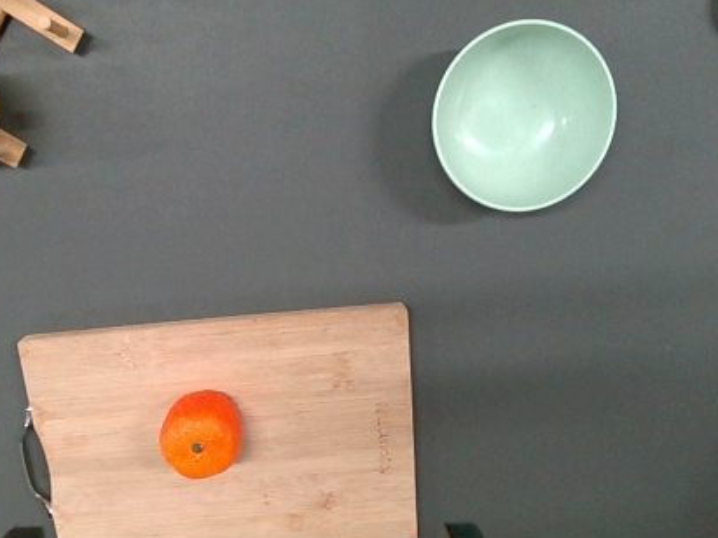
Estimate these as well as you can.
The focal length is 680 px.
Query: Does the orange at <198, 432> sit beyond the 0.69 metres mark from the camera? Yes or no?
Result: no
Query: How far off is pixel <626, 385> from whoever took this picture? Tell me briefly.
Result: It's about 0.623 metres away.
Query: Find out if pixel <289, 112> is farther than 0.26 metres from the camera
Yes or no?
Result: yes
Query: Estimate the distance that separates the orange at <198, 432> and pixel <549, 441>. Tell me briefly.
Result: I get 0.319 metres.
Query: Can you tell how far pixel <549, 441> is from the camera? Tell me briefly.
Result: Looks like 0.626 metres.
